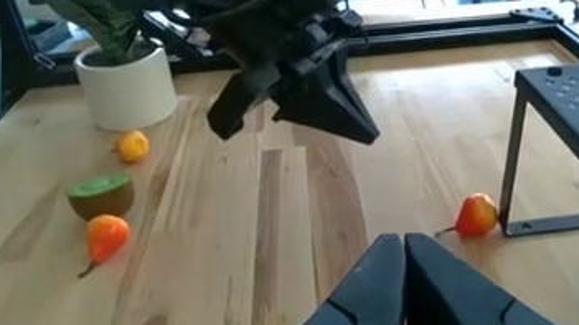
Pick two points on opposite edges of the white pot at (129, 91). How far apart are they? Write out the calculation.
Real size ≈ 9.2 cm
Edge pixels: (85, 95), (170, 74)
Apparent size = √((170 - 85)² + (95 - 74)²) = 88 px
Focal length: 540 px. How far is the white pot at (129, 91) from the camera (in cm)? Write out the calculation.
Depth = focal length × real size / apparent size = 540 × 9.2 / 88 = 56.5 cm
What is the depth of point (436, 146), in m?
0.536
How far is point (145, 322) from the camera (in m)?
0.362
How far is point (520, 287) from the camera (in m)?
0.371
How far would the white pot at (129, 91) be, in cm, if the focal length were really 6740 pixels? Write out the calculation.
Depth = focal length × real size / apparent size = 6740 × 9.2 / 88 = 704.6 cm
